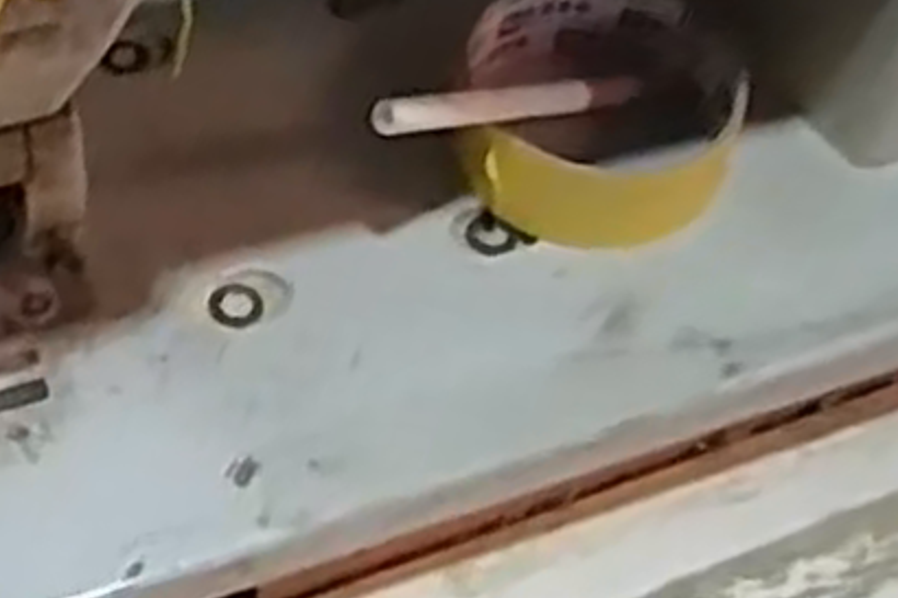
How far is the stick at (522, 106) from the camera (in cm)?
43.6
